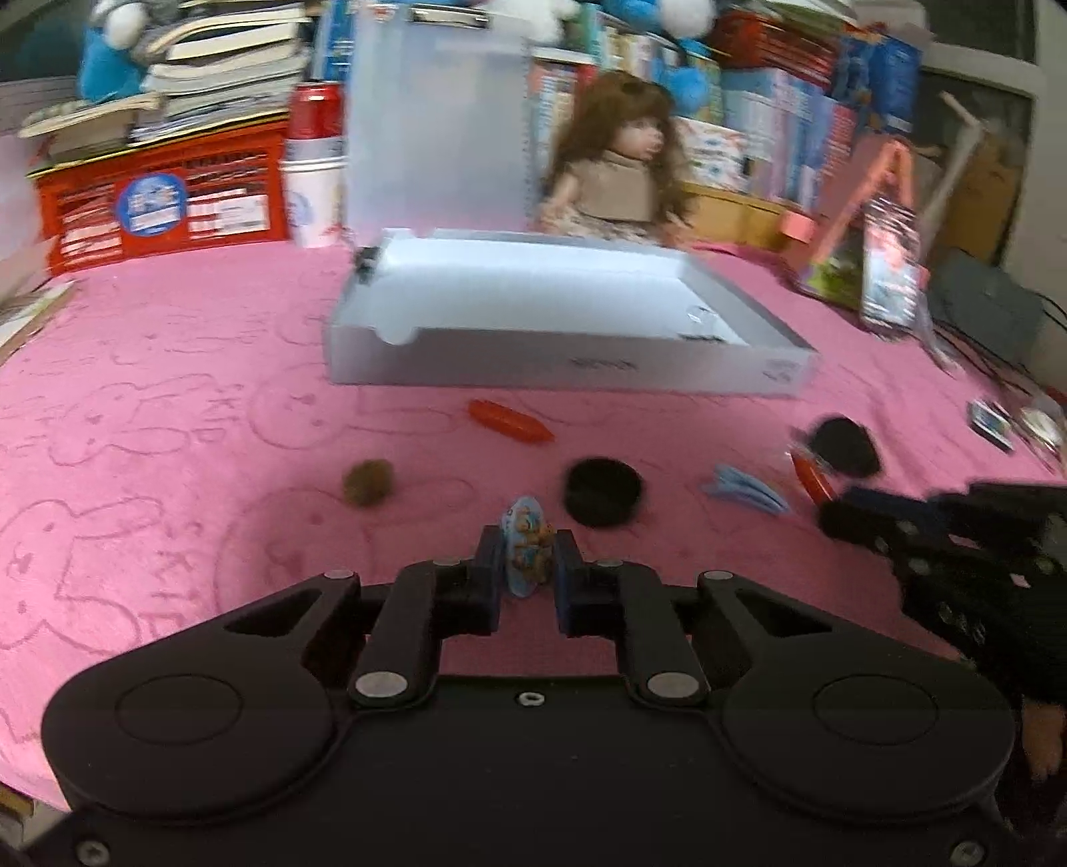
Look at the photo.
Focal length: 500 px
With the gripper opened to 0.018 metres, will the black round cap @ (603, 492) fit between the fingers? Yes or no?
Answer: no
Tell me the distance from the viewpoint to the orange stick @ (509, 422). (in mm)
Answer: Roughly 232 millimetres.
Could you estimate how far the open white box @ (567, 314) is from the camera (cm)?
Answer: I'd say 36.4 centimetres.
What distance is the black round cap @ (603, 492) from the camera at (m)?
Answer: Approximately 0.201 metres.
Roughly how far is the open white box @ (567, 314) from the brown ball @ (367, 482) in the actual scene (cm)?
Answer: 22.7 centimetres or so.
